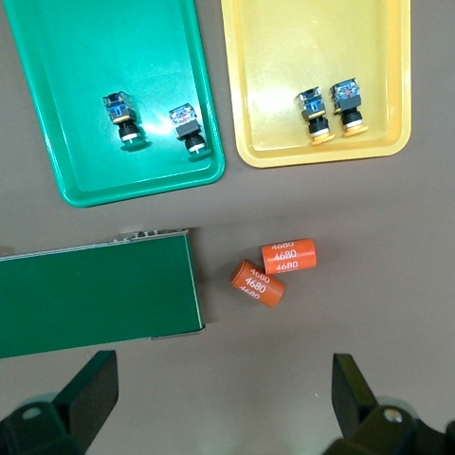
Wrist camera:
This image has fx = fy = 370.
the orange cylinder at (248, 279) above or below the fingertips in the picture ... Above.
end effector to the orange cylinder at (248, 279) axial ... 0.409m.
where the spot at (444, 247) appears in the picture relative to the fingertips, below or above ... Above.
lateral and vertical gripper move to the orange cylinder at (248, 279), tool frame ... Right 0.009m and down 0.067m.
